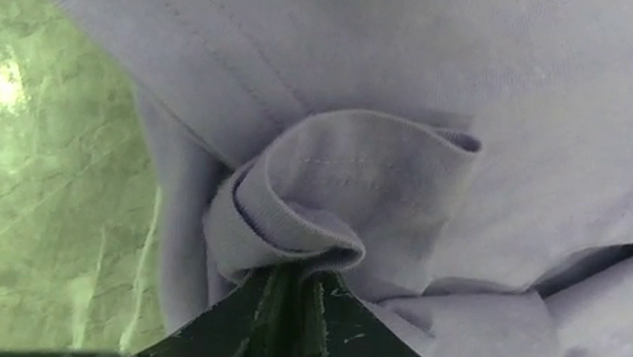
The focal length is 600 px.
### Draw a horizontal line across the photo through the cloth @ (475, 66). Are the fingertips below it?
yes

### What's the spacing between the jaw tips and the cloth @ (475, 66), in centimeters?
6.2 centimeters

